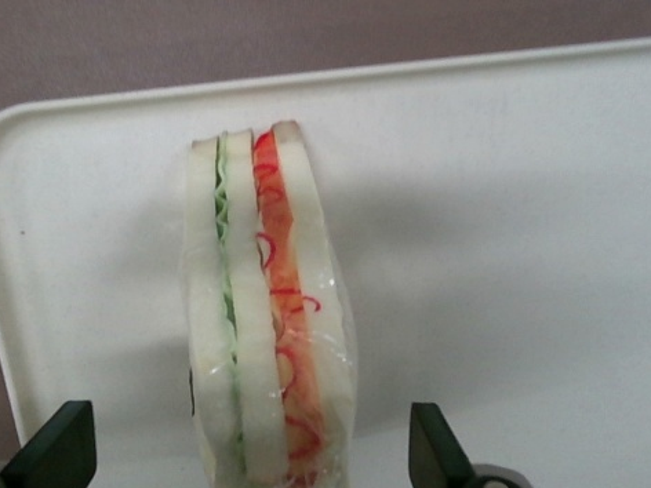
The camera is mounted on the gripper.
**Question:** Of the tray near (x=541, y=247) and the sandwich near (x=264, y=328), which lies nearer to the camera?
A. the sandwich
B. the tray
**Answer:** A

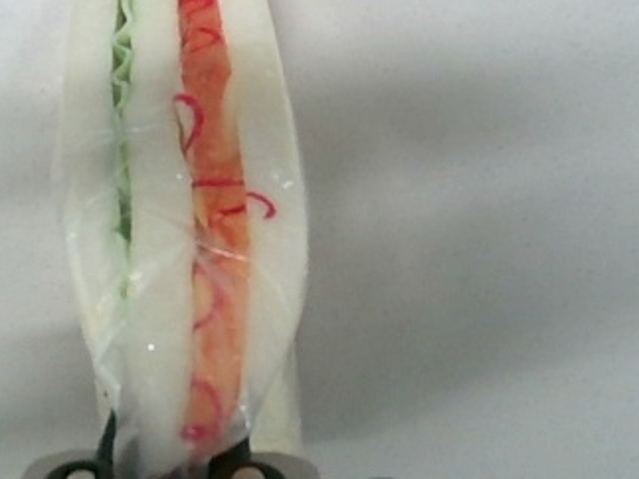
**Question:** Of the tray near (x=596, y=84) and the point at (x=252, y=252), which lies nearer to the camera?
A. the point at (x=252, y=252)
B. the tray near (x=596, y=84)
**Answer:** A

